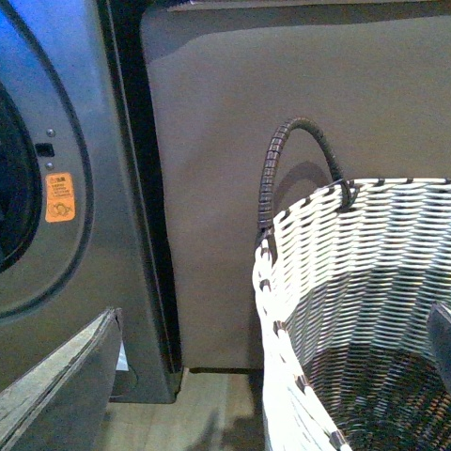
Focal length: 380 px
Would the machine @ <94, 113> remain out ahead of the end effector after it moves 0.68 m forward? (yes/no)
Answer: no
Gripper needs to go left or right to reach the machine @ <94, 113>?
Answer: The machine @ <94, 113>? left.
